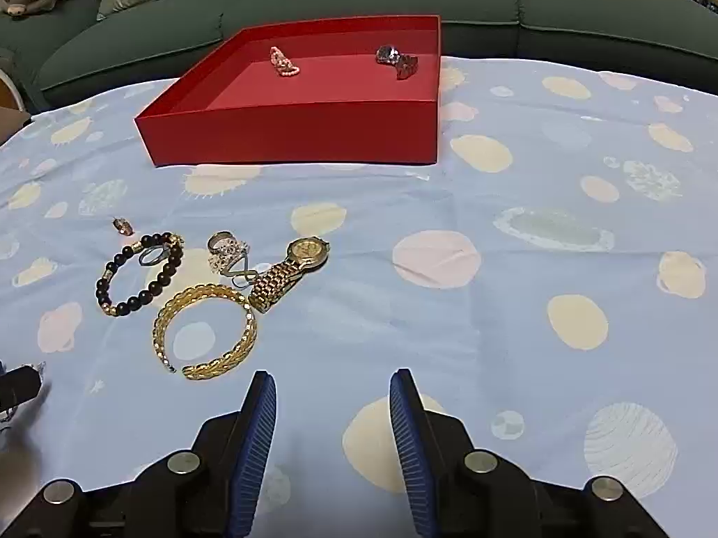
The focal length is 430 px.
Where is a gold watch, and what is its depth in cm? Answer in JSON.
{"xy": [308, 252], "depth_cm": 24.3}
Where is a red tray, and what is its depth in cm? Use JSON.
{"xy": [347, 108], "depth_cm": 27.2}
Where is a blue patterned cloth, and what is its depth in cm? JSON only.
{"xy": [622, 278], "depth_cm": 20.0}
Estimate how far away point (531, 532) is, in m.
0.054
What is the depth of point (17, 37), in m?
0.999
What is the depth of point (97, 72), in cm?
102.1
